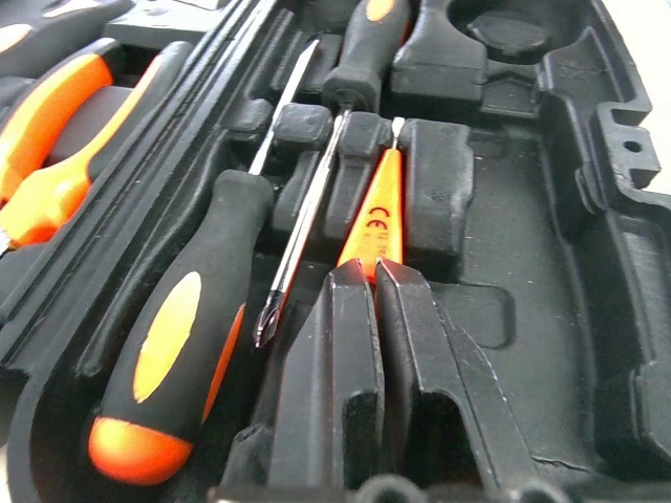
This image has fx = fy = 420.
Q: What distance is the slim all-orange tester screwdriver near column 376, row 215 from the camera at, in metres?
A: 0.11
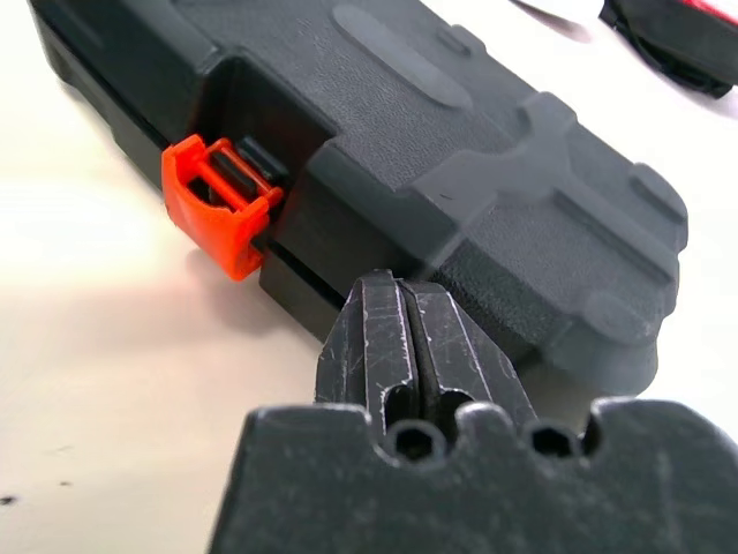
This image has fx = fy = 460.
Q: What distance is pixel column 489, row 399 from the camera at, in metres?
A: 0.06
